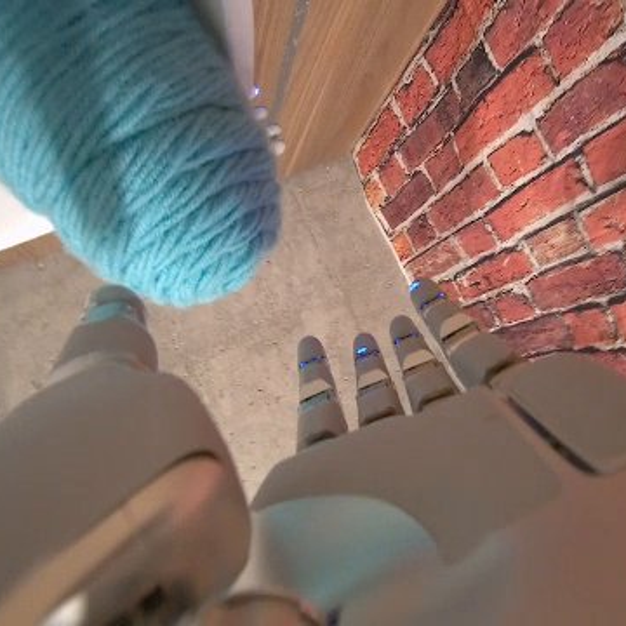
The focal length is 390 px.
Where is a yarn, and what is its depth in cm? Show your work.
Pixel: (86, 86)
Edge pixels: (2, 182), (204, 31)
Span in pixels = sqrt((204 - 2)**2 + (182 - 31)**2) = 252 px
Actual span ~ 9.2 cm
Distance = focal length * actual span / span in pixels = 390 * 9.2 / 252 = 14.2 cm
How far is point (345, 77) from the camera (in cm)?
62.7
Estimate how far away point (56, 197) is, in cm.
14.2
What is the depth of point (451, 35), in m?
0.601
